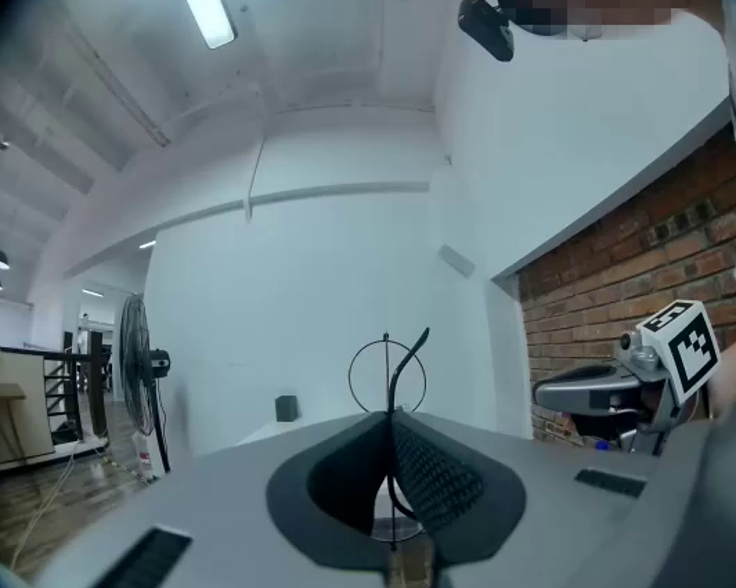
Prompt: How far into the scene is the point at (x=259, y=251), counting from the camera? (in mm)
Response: 1334 mm

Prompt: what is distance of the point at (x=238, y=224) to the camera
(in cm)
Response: 140.0 cm

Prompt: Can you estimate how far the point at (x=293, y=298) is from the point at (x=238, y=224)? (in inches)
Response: 29.5 in

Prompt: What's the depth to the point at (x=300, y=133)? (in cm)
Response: 153.4 cm

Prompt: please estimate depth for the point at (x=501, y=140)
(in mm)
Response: 774 mm

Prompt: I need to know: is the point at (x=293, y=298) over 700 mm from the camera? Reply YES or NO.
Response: YES

